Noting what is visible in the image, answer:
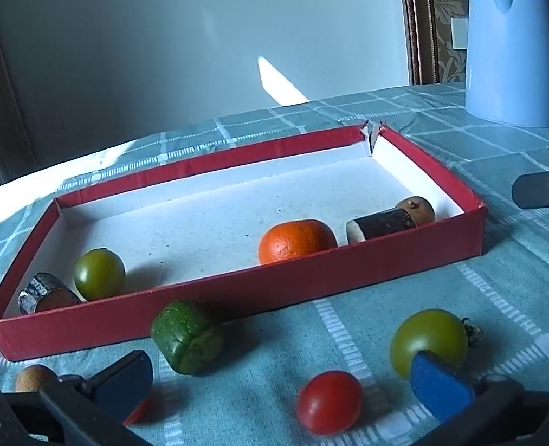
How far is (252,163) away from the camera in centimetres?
36.9

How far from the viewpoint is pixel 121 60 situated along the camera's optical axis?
41.76 inches

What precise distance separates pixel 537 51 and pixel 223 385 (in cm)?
53.4

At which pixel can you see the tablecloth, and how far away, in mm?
(537, 304), 184 mm

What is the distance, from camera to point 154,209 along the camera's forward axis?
1.159 ft

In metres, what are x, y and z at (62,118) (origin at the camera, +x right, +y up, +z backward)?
(-0.671, 0.341, -1.129)

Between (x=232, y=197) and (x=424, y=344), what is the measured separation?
0.234 m

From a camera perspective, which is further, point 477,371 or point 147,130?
point 147,130

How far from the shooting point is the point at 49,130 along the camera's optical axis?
1144mm

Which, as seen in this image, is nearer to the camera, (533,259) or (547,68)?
(533,259)

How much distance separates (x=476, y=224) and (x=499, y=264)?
3.2 centimetres

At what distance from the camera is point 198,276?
25.4 centimetres

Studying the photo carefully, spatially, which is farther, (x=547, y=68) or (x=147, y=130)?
(x=147, y=130)

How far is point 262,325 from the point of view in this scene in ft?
0.682

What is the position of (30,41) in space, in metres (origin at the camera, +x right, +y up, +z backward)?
(-0.763, 0.587, -1.012)

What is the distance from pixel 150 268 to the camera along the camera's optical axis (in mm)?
269

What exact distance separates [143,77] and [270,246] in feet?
3.432

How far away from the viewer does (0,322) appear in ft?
0.608
